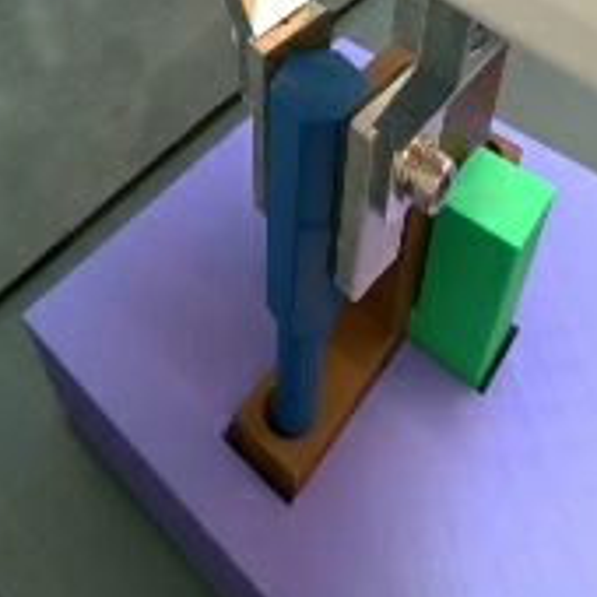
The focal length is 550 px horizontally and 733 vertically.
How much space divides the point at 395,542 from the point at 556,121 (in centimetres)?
31.2

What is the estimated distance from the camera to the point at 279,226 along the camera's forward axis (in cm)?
13.7

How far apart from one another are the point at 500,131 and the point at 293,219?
0.212 metres

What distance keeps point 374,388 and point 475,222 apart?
0.062m

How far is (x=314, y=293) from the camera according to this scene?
145 millimetres

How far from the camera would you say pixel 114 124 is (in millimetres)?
352

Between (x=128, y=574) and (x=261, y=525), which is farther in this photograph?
(x=128, y=574)

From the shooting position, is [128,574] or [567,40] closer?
[567,40]

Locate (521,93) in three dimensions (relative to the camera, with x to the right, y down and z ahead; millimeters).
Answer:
(168, -116, 422)

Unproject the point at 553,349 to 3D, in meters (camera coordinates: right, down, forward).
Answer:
(0.104, 0.016, 0.225)

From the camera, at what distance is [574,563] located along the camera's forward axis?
7.02 inches

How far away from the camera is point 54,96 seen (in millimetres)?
331

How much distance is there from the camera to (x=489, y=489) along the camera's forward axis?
0.631ft

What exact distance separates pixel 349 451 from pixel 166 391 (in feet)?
0.239

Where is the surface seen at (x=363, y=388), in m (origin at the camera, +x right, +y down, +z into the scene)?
(0.024, 0.025, 0.206)

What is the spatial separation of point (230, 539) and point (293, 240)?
0.292ft

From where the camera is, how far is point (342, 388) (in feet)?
0.662

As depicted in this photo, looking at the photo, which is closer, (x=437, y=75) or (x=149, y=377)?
(x=437, y=75)

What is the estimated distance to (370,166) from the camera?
11.4cm

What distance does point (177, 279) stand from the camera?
244 mm

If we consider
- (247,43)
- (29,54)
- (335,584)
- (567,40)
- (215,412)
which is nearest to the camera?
(567,40)

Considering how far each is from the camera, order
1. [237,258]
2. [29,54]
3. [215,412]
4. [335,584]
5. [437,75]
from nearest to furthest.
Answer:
[437,75]
[335,584]
[215,412]
[237,258]
[29,54]
